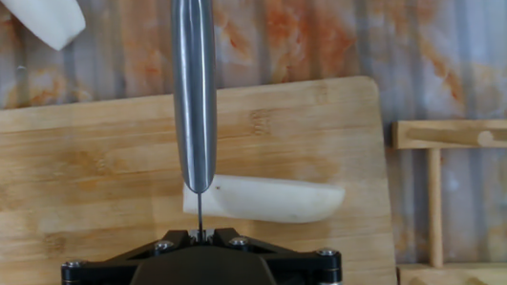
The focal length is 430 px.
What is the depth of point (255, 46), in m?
0.35
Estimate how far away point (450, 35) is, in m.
0.35
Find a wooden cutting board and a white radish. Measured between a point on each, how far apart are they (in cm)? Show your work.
Wooden cutting board: at (69, 182), depth ≈ 33.9 cm
White radish: at (241, 197), depth ≈ 32.2 cm
Difference in the image plane ≈ 13.4 cm
Depth difference = 33.9 - 32.2 = 1.7 cm
Straight-line distance = √(difference in the image plane² + depth difference²) = √(13.4² + 1.7²) = 13.5 cm
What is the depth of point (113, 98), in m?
0.36
